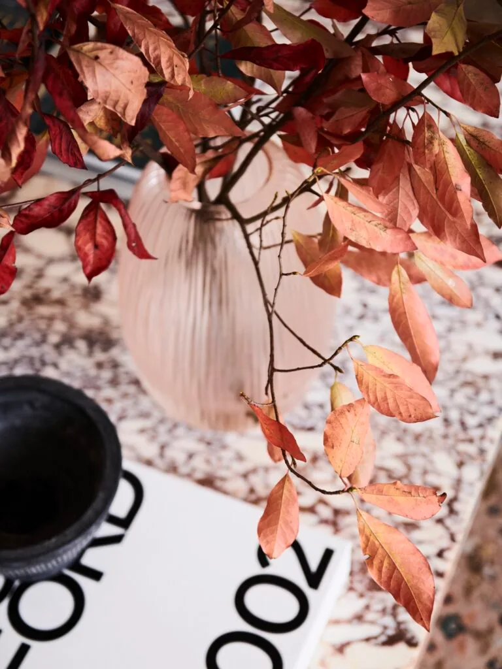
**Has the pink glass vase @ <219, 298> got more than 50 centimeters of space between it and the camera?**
Yes

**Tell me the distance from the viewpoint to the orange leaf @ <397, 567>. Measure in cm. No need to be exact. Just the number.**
77

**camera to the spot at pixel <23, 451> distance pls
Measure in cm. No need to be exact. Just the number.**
107

